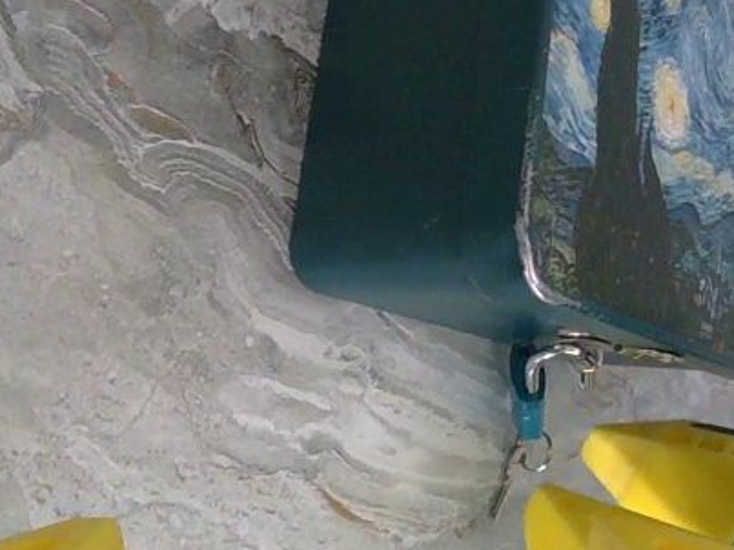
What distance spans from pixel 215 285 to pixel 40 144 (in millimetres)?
52

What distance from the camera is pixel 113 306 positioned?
0.514ft

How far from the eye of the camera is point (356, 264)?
172 mm

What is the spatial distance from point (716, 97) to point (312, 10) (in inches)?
4.67

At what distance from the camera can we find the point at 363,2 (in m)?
0.189

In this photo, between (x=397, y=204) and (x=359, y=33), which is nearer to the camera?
(x=397, y=204)

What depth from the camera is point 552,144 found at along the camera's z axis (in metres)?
0.145

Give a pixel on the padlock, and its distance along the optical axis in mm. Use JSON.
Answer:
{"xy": [532, 397], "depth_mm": 251}

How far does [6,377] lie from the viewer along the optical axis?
140mm

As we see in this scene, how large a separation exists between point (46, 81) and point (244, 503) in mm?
110

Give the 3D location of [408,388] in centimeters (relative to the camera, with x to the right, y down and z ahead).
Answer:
(1.3, 3.6, 22.5)

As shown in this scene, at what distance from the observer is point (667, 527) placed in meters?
0.086

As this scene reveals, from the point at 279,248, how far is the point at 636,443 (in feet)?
0.492

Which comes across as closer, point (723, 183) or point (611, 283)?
point (611, 283)

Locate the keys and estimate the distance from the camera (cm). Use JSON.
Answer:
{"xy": [509, 479], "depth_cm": 26.1}

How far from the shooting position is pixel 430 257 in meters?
0.153

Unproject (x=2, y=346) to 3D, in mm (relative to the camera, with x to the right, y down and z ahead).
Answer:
(-73, 14, 140)

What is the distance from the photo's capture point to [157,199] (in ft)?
0.541
